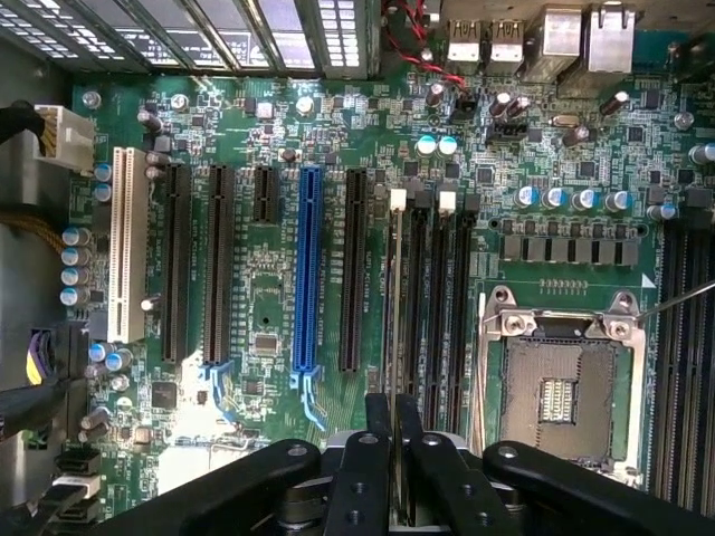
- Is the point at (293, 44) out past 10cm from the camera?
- Yes
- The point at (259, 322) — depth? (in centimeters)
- 20.5cm
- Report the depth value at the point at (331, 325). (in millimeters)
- 205mm
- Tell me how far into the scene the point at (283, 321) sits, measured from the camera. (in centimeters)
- 20.5cm
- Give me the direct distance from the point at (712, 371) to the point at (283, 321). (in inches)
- 7.6in
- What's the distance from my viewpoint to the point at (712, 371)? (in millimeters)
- 192mm
